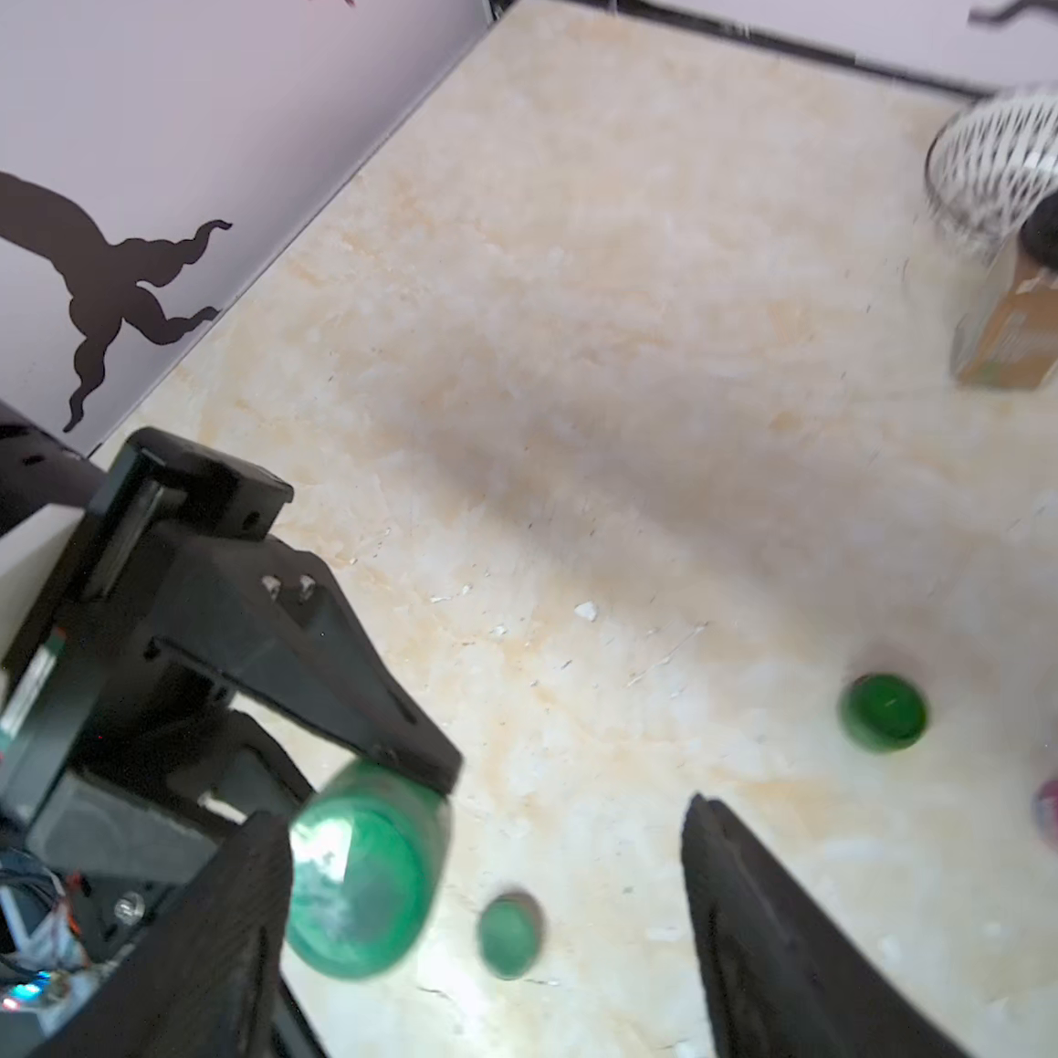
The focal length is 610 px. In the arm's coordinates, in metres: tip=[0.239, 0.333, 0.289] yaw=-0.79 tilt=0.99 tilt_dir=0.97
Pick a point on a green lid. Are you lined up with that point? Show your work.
Green lid: at (884, 713)
Spot straight below the gripper: (629, 847)
Offset right in the picture ≈ 0.127 m
Offset up in the picture ≈ 0.053 m
Picture right, in the arm's axes = (cos(yaw), sin(yaw)) = (cos(-0.79), sin(-0.79)) = (0.704, -0.710)
Picture up, in the arm's axes = (-sin(yaw), cos(yaw)) = (0.710, 0.704)
Move = offset right × picture right + offset up × picture up = 0.127 × (0.704, -0.710) + 0.053 × (0.710, 0.704) = (0.127, -0.053) m
Goal = tip + move = (0.239, 0.333) + (0.127, -0.053) = (0.366, 0.280) m
Length of the move = √(0.127² + (-0.053)²) = 0.138 m
Lined up (within 0.02 m)? 0.138 ≥ 0.02, so no
